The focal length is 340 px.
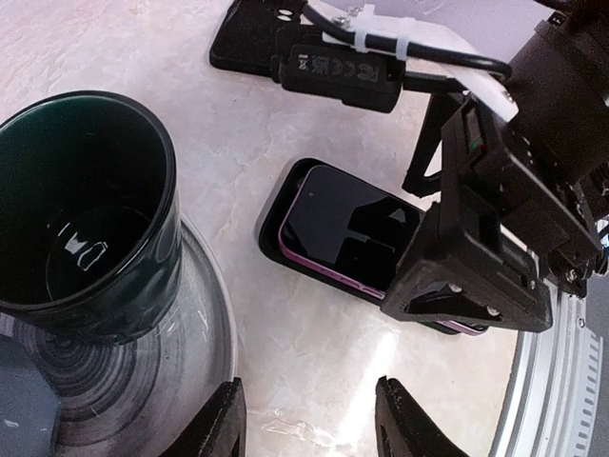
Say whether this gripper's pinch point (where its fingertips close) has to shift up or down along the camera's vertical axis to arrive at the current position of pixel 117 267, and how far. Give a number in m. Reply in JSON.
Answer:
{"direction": "up", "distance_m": 0.040}

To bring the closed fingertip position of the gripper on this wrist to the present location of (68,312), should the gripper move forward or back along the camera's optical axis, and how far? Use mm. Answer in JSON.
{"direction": "back", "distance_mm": 19}

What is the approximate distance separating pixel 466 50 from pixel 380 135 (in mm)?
175

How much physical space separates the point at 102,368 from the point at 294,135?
20.1cm

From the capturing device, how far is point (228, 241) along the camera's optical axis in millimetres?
196

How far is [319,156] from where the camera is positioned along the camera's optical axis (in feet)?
0.796

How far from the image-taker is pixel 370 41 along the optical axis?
0.097 metres

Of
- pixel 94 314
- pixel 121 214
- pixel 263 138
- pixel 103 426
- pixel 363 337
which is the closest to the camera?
pixel 94 314

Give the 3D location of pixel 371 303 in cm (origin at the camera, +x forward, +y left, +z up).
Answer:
(19.9, -4.0, -4.5)

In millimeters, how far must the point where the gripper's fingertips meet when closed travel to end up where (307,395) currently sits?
82

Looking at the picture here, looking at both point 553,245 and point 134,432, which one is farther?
point 134,432

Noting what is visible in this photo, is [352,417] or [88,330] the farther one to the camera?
[352,417]

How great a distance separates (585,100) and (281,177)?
0.602 ft

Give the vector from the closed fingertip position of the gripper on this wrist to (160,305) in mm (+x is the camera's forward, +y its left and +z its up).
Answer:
(39, 64, 18)

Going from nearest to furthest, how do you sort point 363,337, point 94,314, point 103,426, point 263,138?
point 94,314, point 103,426, point 363,337, point 263,138

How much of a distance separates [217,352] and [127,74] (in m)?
0.236

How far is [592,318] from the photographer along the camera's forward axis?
9.52 inches

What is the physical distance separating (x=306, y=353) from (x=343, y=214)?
8.8 cm

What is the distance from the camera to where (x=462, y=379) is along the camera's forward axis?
190 millimetres

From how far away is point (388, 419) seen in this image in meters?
0.078

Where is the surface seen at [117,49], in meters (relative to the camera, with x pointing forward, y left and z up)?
(0.251, 0.177, 0.170)

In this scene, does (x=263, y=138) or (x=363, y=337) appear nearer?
(x=363, y=337)

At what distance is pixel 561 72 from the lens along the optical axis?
0.268ft

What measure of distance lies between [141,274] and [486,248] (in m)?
0.102

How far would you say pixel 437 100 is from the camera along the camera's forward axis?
0.162 metres

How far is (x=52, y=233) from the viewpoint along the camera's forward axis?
144 mm

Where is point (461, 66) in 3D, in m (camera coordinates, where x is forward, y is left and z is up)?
(0.092, -0.050, 0.053)
